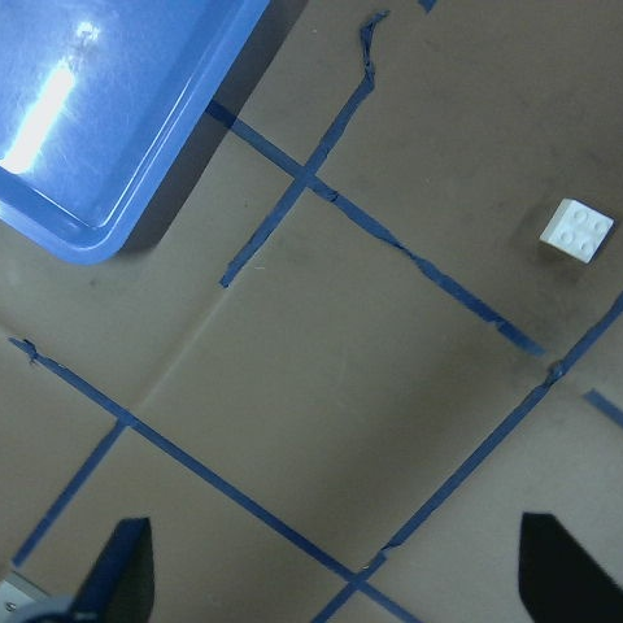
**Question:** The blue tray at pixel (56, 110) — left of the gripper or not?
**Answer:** yep

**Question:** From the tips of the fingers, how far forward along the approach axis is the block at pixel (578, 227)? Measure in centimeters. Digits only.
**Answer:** 25.7

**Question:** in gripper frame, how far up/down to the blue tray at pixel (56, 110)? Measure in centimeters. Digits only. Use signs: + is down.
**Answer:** -17.1

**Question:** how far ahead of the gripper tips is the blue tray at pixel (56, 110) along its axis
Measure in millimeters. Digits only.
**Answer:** 295

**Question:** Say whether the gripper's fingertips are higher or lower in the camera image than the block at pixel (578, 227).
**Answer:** lower

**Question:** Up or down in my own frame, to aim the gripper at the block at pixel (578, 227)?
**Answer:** up

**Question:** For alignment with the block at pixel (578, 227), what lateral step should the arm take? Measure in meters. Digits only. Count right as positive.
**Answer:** +0.182

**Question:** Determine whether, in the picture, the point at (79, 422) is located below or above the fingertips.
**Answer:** above

